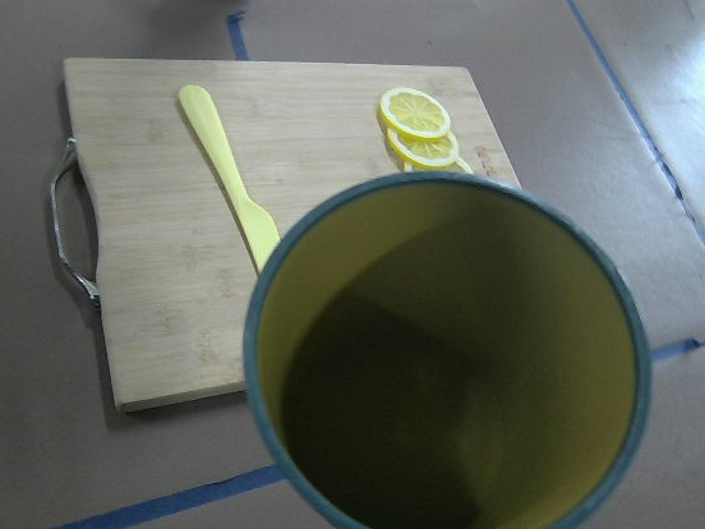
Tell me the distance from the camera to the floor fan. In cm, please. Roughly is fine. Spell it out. Not found
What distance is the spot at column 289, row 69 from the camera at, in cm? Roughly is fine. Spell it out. Forty-six centimetres
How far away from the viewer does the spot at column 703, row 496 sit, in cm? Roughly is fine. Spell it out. Forty-four centimetres
